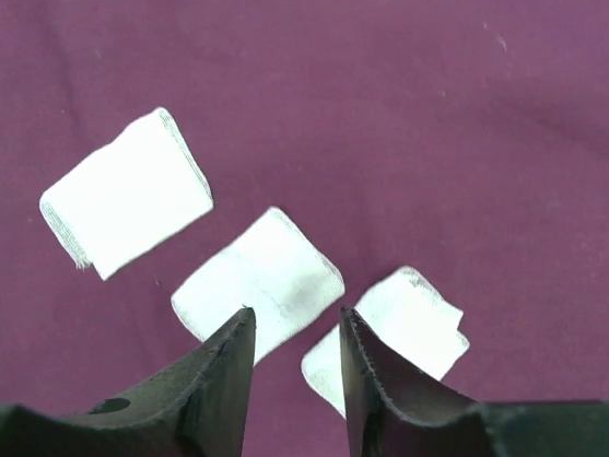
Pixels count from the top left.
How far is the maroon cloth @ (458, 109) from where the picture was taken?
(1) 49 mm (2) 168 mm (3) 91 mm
2

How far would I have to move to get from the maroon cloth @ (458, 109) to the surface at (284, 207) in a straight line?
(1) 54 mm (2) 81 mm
2

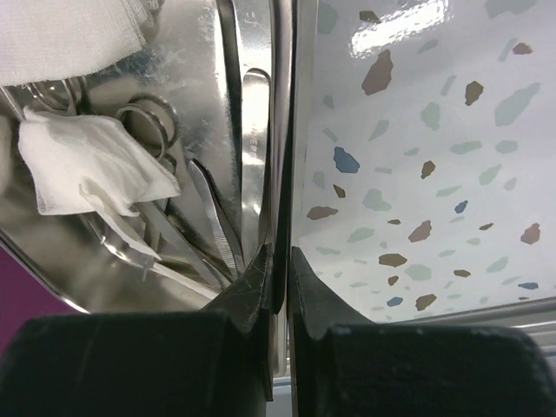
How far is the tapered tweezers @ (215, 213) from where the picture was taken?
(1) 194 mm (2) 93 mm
1

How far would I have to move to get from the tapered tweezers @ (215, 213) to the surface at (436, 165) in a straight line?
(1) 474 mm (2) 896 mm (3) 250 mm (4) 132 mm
4

